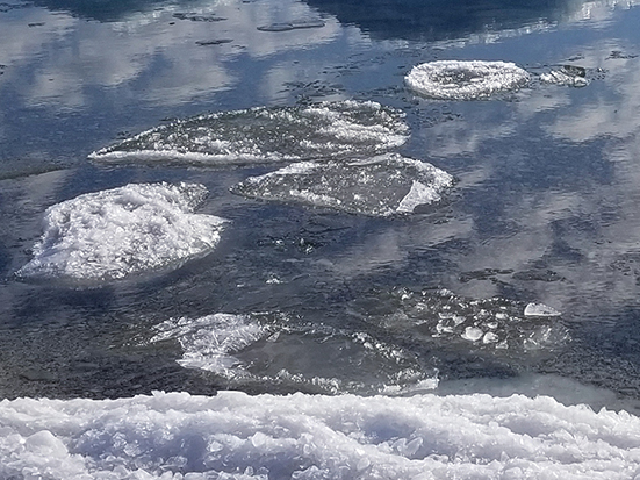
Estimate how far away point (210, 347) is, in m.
4.570
